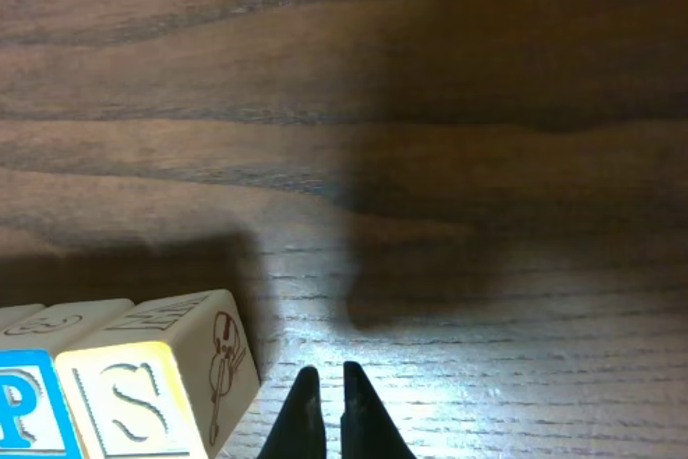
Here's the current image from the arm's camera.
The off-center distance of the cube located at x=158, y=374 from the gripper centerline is 3.2 cm left.
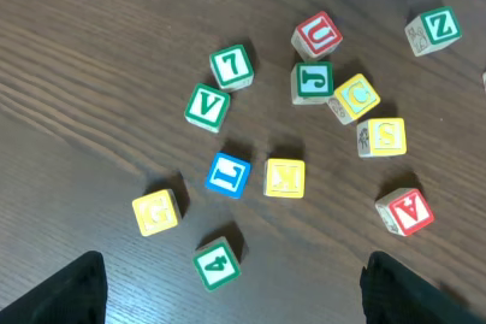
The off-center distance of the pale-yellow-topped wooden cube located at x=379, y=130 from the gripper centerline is 12.2 cm right.
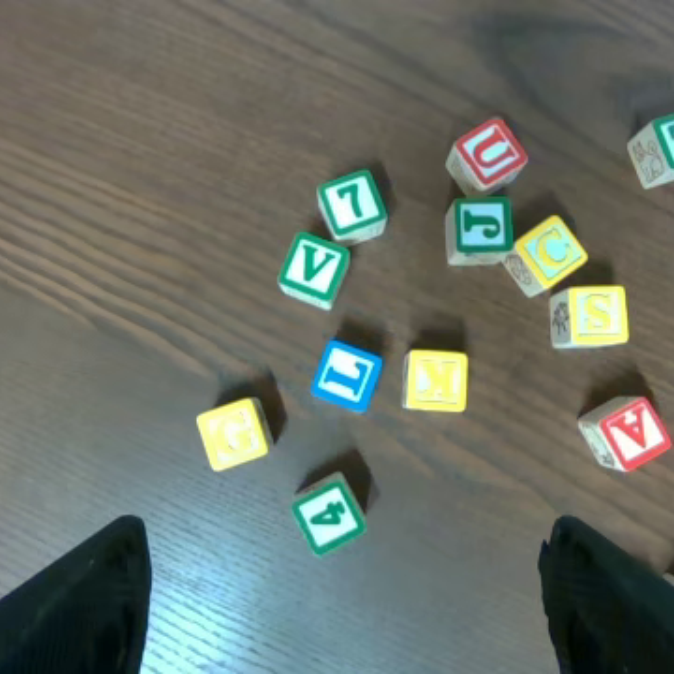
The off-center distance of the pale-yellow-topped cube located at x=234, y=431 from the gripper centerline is 5.4 cm left.
